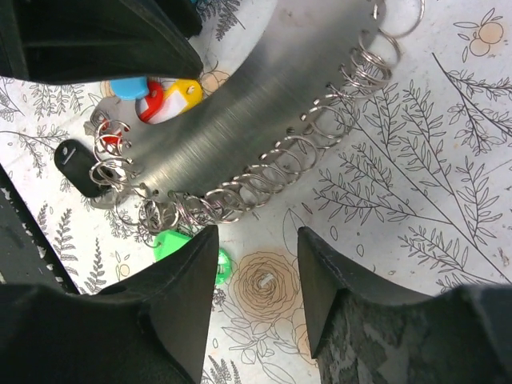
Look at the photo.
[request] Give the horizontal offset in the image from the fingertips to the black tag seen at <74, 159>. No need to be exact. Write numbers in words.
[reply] twelve centimetres to the left
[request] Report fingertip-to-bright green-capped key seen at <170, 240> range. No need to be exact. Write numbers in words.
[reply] six centimetres
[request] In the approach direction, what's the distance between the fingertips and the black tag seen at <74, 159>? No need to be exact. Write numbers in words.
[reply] six centimetres
